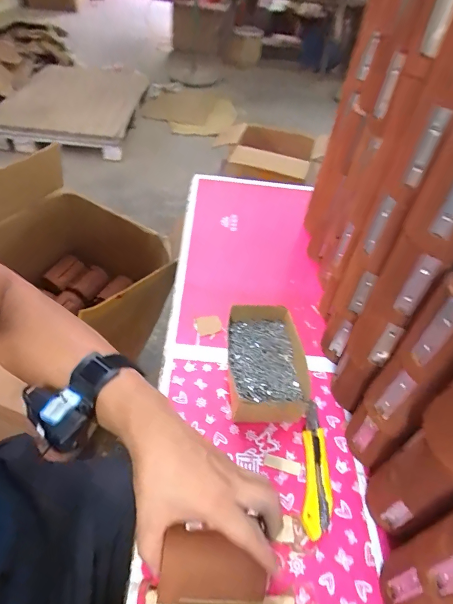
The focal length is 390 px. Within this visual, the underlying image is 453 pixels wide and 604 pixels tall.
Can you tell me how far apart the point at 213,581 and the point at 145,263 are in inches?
30.43

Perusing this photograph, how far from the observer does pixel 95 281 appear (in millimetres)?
1081

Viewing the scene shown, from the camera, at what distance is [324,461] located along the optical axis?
0.513m

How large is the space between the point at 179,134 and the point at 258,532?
8.256 ft

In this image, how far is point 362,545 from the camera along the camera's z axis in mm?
455

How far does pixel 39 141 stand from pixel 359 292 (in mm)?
2164

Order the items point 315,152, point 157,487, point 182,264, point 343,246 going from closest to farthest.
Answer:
point 157,487 < point 343,246 < point 182,264 < point 315,152

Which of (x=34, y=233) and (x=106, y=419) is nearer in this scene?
(x=106, y=419)

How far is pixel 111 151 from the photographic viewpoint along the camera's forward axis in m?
2.144

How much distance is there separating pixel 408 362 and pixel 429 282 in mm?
83

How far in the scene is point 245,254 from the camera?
1.192 metres

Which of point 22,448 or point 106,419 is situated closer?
point 106,419

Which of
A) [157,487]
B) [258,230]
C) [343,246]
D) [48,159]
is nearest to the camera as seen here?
[157,487]

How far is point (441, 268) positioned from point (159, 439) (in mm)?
308

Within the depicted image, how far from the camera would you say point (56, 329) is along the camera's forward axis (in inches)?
15.58

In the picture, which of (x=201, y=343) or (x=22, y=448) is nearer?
(x=22, y=448)

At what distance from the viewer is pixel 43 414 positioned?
351 mm

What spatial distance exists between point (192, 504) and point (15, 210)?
0.904 meters

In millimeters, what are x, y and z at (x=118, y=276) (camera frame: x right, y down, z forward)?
(-294, -71, 1057)

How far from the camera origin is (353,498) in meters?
0.490

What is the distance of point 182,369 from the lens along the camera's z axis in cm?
59.0

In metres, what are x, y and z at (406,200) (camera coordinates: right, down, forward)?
(0.190, -0.107, 0.411)

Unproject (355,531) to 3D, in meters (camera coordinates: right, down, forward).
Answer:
(0.154, 0.275, 0.464)
